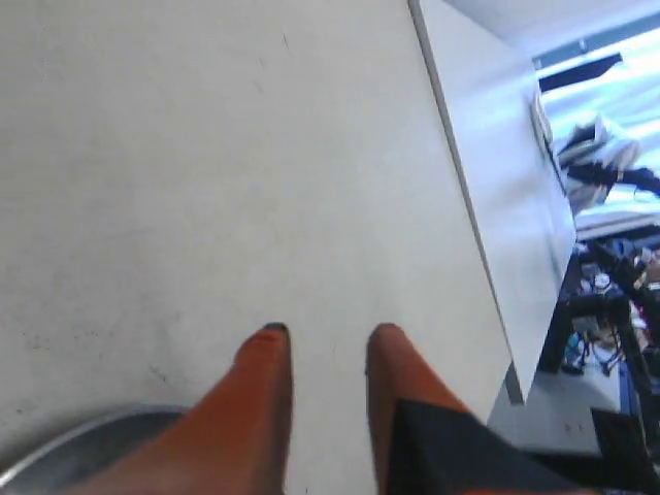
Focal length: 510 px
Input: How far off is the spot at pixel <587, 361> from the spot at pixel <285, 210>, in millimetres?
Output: roughly 1590 mm
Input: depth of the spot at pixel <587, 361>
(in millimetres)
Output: roughly 1671 mm
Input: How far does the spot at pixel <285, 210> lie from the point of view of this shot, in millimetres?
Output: roughly 429 mm
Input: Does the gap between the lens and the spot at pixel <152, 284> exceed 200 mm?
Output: yes
